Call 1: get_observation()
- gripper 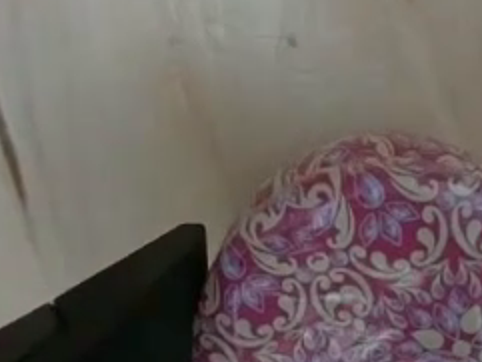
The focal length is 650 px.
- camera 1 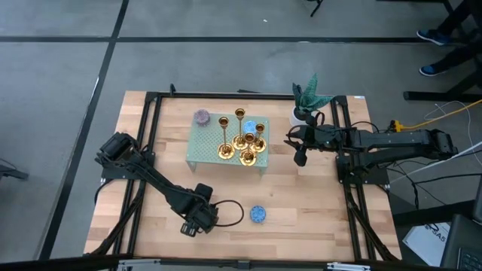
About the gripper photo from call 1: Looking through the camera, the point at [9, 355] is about 6.7 cm away.
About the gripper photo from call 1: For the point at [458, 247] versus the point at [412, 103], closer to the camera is the point at [458, 247].
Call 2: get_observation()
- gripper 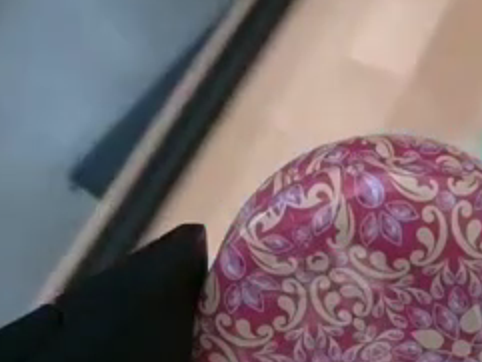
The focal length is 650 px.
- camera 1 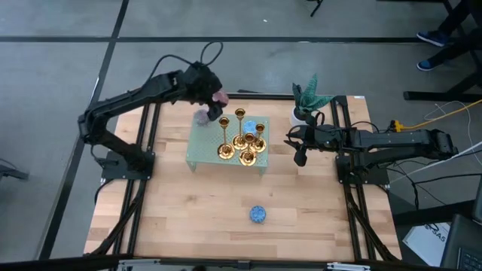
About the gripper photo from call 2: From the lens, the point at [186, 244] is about 9.8 cm away.
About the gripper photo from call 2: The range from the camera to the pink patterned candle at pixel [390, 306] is 9.5 cm.
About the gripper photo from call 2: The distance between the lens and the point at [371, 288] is 9.5 cm.
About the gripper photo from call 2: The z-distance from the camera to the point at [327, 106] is 42.6 cm.
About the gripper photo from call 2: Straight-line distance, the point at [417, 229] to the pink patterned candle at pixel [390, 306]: 1.2 cm.
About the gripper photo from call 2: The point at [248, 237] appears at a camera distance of 9.7 cm.
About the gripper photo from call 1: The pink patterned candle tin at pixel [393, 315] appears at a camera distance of 9.0 cm.
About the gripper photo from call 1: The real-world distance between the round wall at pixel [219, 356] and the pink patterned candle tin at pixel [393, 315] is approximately 2.6 cm.
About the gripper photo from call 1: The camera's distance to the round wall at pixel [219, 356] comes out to 9.5 cm.
